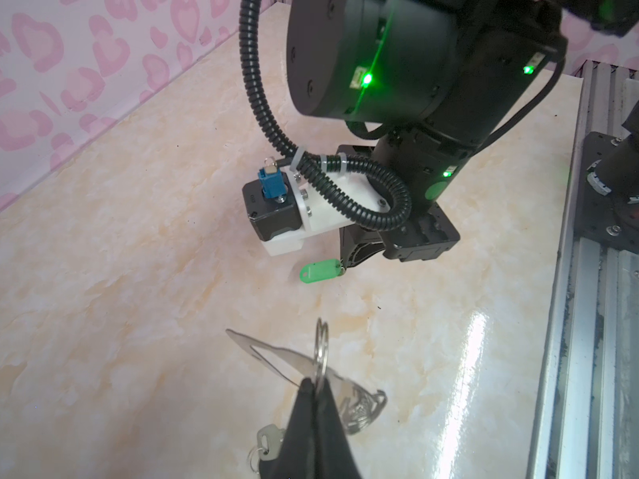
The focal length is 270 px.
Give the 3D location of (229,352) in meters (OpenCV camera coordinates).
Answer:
(-0.099, 0.115, 0.290)

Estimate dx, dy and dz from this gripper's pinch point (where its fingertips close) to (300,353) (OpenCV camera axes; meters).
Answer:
(-0.018, 0.064, 0.196)

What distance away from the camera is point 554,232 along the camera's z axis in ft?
1.181

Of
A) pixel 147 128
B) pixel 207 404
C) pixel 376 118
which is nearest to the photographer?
pixel 376 118

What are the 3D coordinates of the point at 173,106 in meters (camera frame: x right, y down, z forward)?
(-0.275, -0.234, 0.496)

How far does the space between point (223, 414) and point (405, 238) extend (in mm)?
236

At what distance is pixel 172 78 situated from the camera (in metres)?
0.551

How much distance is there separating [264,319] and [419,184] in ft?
0.719

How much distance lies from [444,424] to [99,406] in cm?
34.2

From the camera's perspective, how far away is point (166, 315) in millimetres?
309

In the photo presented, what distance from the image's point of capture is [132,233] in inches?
14.30

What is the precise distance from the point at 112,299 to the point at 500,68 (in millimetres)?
412

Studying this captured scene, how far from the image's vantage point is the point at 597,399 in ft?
0.888

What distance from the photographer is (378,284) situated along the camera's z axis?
0.326 metres

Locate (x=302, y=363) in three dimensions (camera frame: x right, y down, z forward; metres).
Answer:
(-0.018, 0.122, 0.283)

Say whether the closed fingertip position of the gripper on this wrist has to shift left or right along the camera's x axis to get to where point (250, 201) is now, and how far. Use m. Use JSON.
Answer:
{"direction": "left", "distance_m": 0.042}

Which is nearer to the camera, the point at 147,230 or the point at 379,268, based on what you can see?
the point at 379,268

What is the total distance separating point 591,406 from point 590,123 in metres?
0.425

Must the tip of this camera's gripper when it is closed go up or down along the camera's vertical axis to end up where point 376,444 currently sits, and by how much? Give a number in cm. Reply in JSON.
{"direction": "down", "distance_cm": 12.8}

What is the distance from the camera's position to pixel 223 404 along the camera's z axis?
0.266 m

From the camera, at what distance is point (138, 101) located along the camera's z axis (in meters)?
0.512

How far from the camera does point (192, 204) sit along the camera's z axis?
0.386m

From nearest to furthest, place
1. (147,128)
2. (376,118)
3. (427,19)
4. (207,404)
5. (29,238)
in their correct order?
(427,19) → (376,118) → (207,404) → (29,238) → (147,128)

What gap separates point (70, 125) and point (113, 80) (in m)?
0.106

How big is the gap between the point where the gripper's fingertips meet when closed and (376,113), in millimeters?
113

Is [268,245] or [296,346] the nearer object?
[268,245]

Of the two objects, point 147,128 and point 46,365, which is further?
point 147,128
